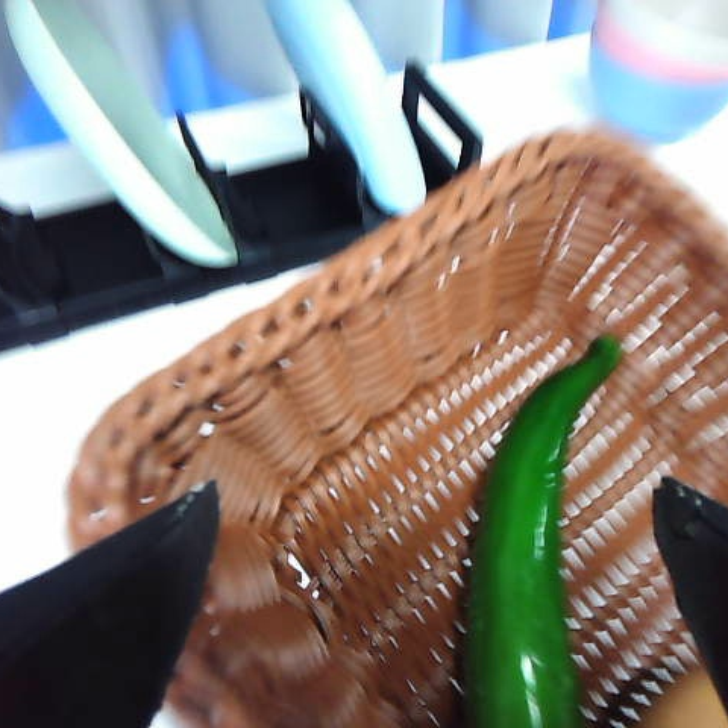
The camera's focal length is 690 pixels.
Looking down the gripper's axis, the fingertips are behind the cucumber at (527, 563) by 9 centimetres.
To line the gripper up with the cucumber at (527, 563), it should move 3 centimetres to the right and 8 centimetres down.
